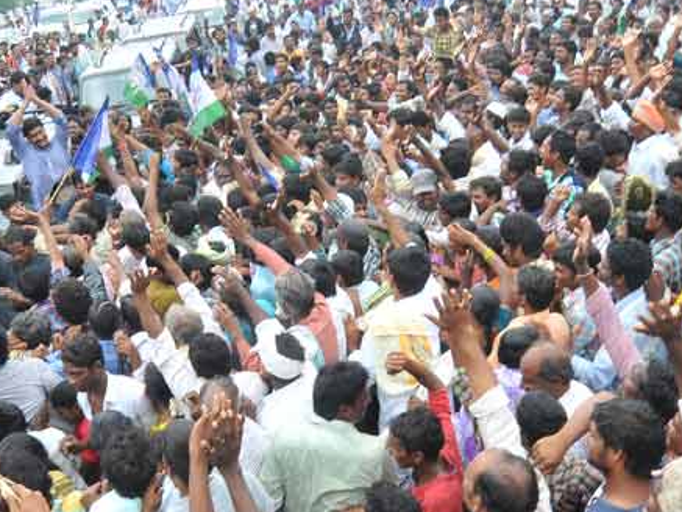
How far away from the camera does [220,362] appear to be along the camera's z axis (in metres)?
3.93

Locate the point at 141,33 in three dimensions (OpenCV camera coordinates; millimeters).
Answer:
(-4083, -4514, 18378)

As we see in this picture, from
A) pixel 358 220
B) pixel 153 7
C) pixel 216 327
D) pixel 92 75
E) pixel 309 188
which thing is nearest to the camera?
pixel 216 327

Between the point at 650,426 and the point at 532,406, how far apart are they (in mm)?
551

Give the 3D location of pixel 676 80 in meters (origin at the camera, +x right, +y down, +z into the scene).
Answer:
(2.70, -1.41, 7.83)

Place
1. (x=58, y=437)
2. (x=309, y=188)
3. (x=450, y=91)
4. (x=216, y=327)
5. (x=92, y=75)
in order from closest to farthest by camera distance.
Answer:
(x=58, y=437), (x=216, y=327), (x=309, y=188), (x=450, y=91), (x=92, y=75)

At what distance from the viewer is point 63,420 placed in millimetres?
4114

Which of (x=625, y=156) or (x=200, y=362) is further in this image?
(x=625, y=156)

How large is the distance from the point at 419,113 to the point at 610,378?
498 cm

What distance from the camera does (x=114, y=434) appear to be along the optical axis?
3065mm

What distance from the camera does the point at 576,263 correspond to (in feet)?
12.4

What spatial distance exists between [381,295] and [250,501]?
234 cm

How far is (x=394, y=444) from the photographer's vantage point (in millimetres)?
3160

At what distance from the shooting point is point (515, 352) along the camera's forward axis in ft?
12.6

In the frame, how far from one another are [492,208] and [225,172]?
2.58 metres

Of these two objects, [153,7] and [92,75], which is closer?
[92,75]

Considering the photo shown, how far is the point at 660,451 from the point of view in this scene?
2.74 meters

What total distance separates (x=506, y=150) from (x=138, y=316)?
4.00 metres

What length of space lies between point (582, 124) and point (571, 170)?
2.82 ft

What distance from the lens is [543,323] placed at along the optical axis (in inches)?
160

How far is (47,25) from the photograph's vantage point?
3268cm

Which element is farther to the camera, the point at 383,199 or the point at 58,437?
the point at 383,199

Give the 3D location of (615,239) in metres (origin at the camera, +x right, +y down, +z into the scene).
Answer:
(1.41, -0.08, 4.90)
